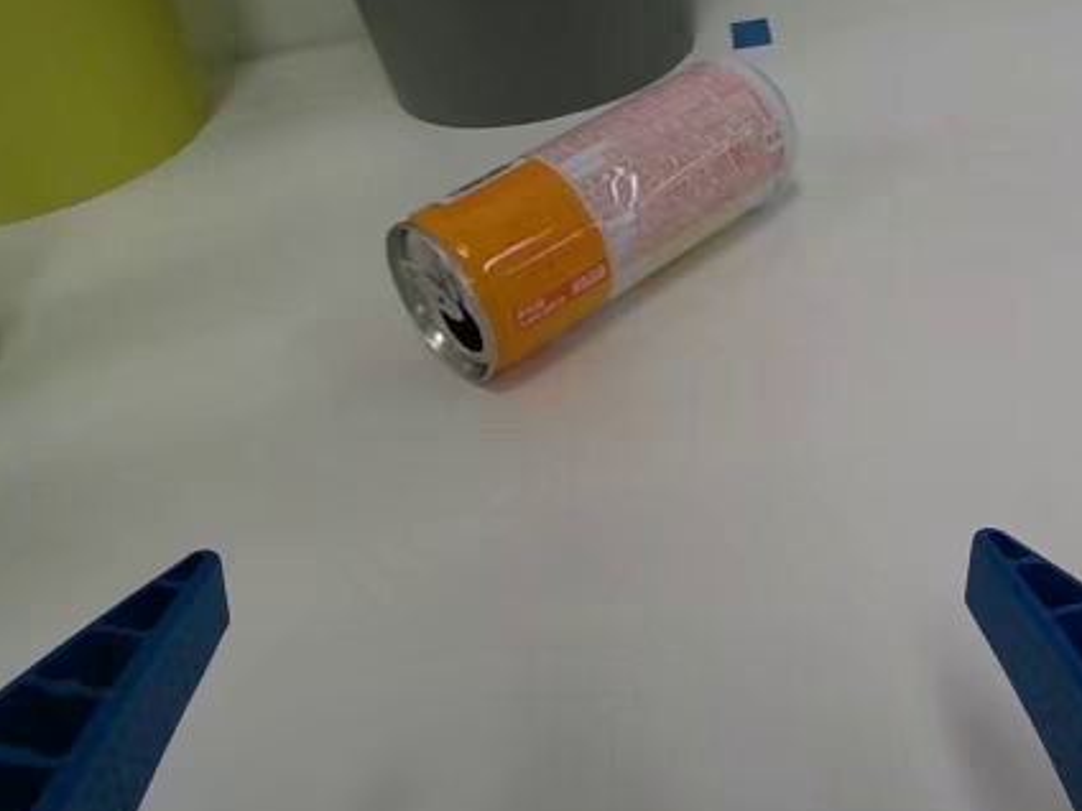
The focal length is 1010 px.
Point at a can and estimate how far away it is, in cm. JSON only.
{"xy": [501, 269], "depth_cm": 27.3}
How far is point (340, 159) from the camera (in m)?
0.461
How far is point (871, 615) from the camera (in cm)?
20.8
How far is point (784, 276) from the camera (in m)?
0.318
